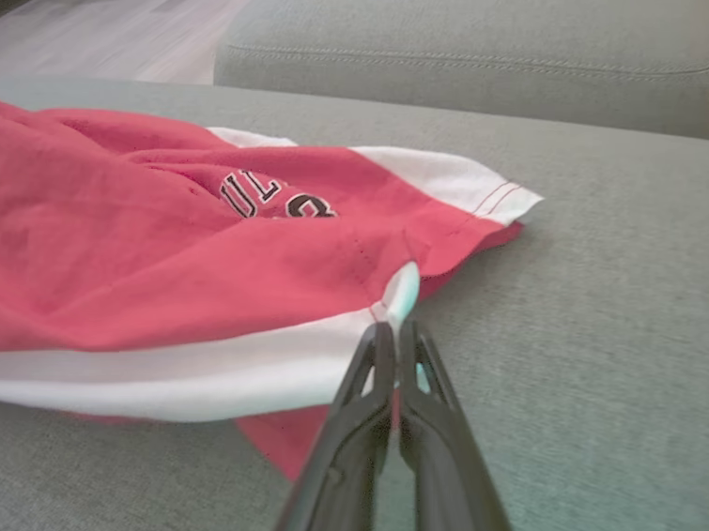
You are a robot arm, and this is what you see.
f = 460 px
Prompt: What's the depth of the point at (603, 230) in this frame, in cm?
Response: Close to 20.0 centimeters.

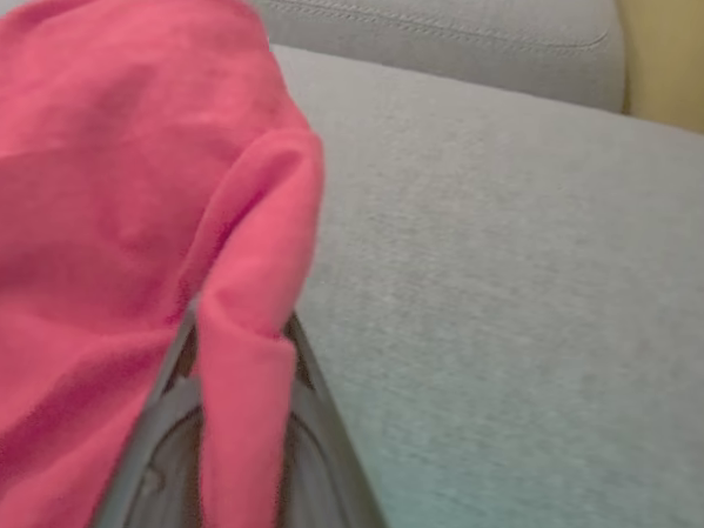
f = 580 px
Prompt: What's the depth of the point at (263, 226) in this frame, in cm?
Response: Close to 8.7 centimeters.

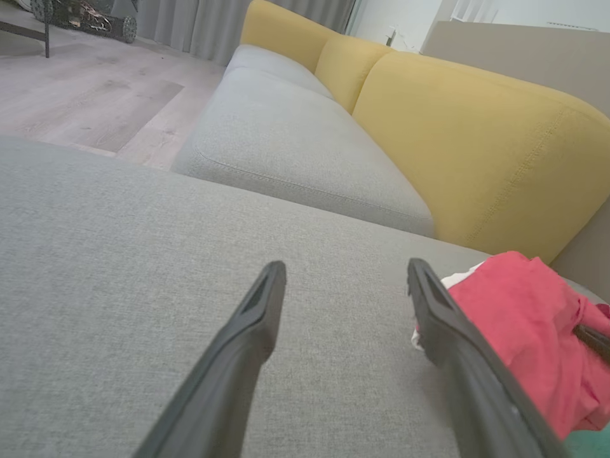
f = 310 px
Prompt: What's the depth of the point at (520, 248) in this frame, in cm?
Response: Close to 66.3 centimeters.

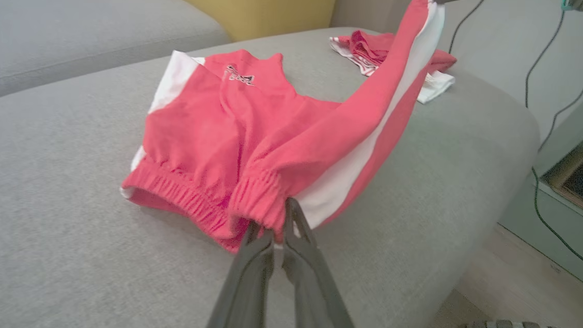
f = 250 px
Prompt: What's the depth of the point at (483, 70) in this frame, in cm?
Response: Close to 80.5 centimeters.

